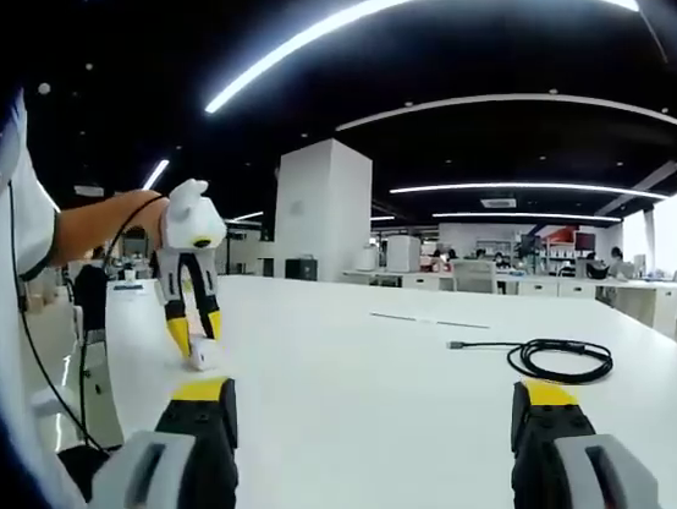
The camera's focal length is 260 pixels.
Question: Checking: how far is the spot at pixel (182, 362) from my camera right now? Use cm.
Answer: 28.7 cm

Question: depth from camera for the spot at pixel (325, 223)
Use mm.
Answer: 3450 mm

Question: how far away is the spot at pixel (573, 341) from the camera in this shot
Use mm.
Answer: 277 mm

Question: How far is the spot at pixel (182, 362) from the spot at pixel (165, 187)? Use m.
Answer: 6.309 m

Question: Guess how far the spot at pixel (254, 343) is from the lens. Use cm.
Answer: 40.1 cm

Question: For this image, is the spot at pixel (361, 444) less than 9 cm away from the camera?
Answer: no

